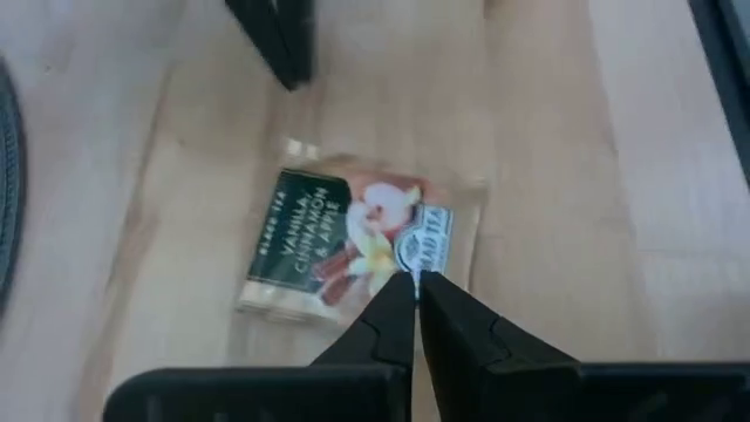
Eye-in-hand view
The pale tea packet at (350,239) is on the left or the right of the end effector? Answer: left
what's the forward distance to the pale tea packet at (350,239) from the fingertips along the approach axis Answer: 1.1in
